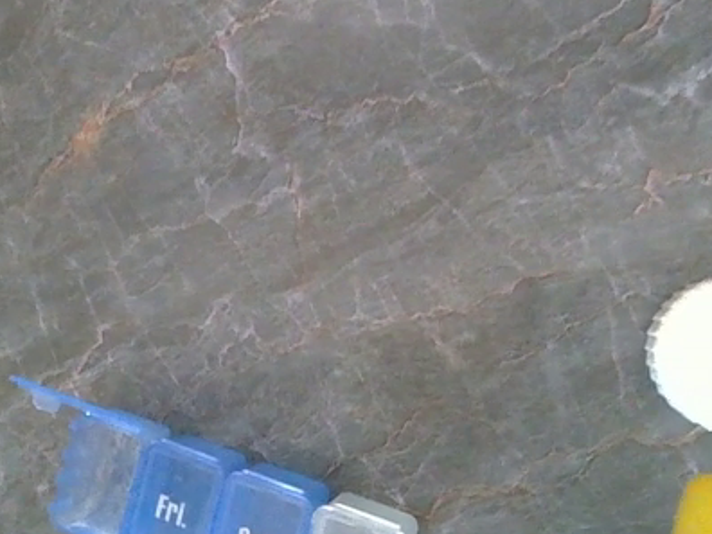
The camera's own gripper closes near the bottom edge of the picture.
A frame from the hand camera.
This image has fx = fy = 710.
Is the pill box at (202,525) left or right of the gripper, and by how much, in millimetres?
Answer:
left: 36 millimetres
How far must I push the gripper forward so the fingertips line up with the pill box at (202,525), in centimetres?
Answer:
8.3 centimetres
